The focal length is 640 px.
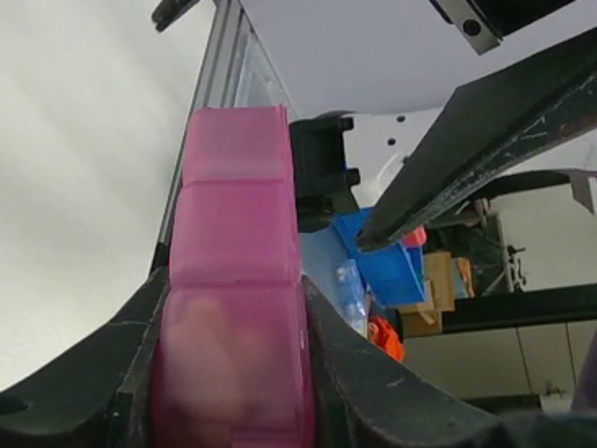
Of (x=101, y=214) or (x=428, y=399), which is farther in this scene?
(x=101, y=214)

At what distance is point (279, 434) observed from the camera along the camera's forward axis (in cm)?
9.0

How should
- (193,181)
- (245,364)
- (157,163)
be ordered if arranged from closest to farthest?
1. (245,364)
2. (193,181)
3. (157,163)

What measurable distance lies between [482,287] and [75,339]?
5070 mm

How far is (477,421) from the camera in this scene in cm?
6.9

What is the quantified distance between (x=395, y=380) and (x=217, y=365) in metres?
0.026

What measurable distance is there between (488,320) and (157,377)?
480.8 centimetres

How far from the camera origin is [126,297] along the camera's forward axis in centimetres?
45.8

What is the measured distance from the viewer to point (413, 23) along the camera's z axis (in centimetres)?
80.8

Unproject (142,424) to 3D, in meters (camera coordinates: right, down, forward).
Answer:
(-0.021, 0.027, 0.084)

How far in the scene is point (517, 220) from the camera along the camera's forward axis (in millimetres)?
5137

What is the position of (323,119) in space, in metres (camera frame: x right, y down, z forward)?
(0.019, -0.085, 0.521)

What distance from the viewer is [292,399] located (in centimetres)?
9.1

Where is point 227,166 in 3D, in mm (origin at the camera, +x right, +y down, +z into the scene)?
(-15, -12, 130)

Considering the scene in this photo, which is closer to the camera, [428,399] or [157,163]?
[428,399]

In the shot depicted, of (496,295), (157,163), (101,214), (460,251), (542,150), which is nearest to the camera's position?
(542,150)

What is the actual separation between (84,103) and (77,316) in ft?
0.507

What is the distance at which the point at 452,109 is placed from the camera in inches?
7.79

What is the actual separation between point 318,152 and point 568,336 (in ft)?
15.130

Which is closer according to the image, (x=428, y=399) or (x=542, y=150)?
(x=428, y=399)

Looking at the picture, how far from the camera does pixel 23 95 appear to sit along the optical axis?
1.261 ft

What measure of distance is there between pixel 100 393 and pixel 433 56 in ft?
2.727

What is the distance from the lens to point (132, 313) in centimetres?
11.1
